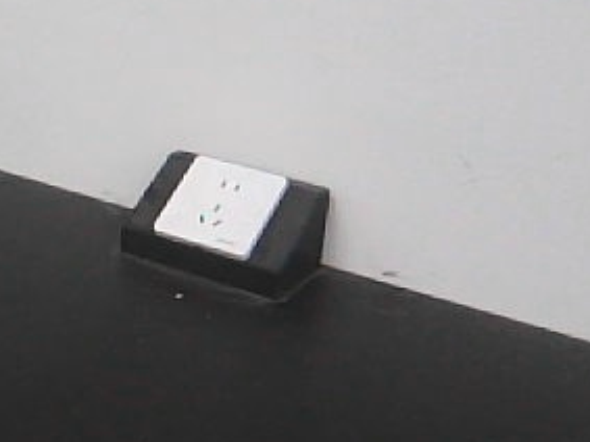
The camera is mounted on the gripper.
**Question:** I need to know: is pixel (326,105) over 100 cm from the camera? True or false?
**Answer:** False

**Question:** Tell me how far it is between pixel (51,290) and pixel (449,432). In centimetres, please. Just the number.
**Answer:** 31.7

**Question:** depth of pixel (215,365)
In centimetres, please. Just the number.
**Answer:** 71.4

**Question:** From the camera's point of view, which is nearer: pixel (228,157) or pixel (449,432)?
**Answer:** pixel (449,432)

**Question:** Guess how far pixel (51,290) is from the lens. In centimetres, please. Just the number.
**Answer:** 78.6

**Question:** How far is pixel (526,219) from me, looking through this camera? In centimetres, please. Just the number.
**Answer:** 80.7

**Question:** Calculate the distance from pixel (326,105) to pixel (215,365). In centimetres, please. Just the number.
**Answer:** 24.6

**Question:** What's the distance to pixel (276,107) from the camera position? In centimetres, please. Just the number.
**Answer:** 86.3

